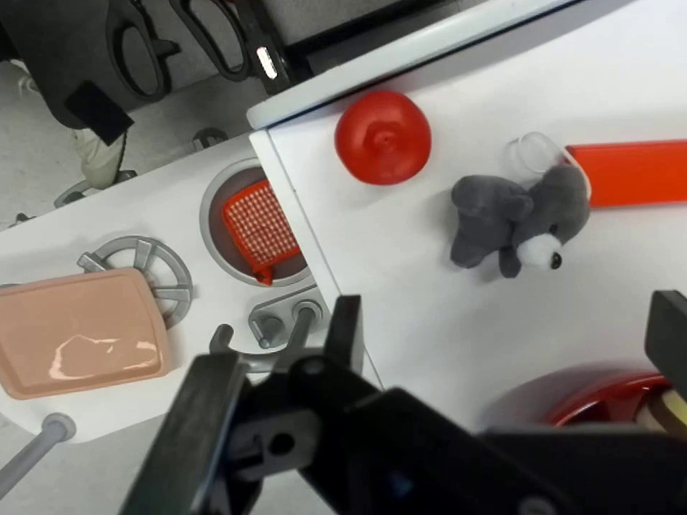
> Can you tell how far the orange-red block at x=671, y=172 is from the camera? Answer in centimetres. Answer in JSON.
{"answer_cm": 24.8}
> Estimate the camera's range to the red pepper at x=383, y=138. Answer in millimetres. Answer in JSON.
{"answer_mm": 210}
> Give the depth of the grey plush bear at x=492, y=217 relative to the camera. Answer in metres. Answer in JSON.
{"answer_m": 0.236}
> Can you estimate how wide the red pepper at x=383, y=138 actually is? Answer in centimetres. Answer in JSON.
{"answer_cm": 3.8}
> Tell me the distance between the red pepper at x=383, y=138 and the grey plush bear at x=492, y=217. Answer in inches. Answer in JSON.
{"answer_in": 2.4}
